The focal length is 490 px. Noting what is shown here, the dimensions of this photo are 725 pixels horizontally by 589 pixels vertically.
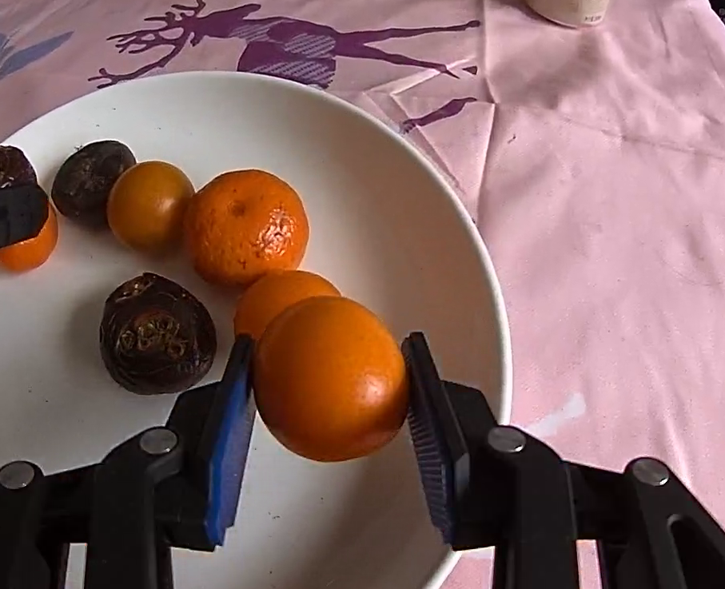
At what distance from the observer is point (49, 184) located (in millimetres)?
195

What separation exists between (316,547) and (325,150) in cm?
15.0

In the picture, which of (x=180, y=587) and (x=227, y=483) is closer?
(x=227, y=483)

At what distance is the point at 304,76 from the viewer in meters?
0.243

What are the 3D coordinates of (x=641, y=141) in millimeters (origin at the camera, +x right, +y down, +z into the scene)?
(148, -75, 219)

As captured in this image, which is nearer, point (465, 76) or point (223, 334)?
point (223, 334)

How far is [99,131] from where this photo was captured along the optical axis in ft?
0.653

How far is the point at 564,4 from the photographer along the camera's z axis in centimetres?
26.3

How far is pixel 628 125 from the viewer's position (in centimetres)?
22.3

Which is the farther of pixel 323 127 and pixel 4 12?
pixel 4 12

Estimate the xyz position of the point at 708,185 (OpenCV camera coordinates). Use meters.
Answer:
(0.183, -0.049, 0.207)

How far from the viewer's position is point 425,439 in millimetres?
94

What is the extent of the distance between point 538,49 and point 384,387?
253 mm

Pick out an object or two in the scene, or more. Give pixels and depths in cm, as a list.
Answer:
- largest (245, 226): 15.9 cm
- pink patterned tablecloth (661, 222): 19.9 cm
- orange (333, 378): 10.0 cm

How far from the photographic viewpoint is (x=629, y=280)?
187 millimetres

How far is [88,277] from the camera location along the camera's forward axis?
0.185 m

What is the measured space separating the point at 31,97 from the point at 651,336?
36.4cm

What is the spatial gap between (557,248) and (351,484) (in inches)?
4.90
